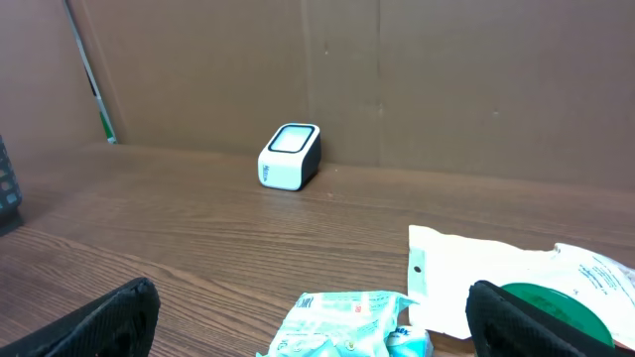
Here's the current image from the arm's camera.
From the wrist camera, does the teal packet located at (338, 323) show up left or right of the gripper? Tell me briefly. Right!
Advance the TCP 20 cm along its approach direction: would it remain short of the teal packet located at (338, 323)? nope
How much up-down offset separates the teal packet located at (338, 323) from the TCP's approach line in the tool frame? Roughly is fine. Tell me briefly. Target offset 14 cm down.
